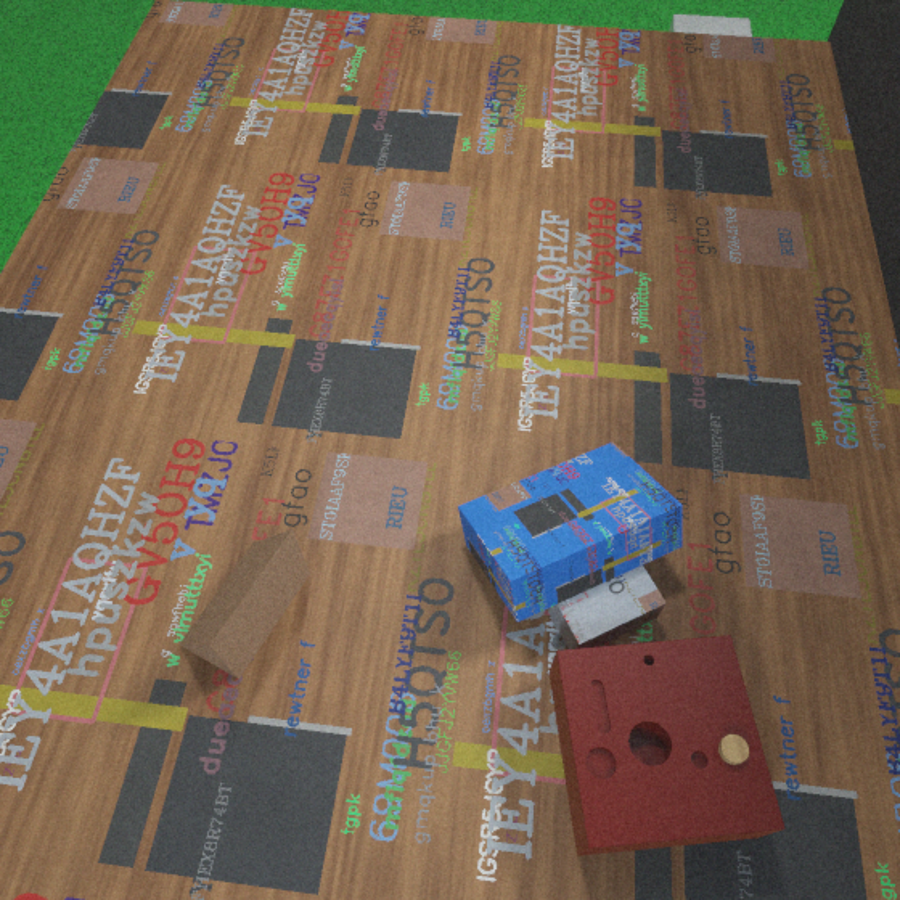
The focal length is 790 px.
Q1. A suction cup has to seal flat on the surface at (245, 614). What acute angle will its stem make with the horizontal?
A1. approximately 0 degrees

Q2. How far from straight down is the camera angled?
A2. approximately 31 degrees

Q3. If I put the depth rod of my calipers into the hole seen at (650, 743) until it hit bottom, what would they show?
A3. approximately 0.8 inches

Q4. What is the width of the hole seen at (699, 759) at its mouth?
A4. approximately 0.4 inches

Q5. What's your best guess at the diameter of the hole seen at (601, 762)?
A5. approximately 0.8 inches

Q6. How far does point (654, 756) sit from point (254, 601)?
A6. approximately 11.3 inches

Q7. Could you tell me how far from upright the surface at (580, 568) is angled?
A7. approximately 23 degrees

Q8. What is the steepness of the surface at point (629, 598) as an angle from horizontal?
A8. approximately 0 degrees

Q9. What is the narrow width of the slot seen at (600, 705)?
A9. approximately 0.3 inches

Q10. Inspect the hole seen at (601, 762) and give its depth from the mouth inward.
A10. approximately 0.2 inches

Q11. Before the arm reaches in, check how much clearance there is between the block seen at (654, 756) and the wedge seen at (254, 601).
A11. approximately 7.8 inches

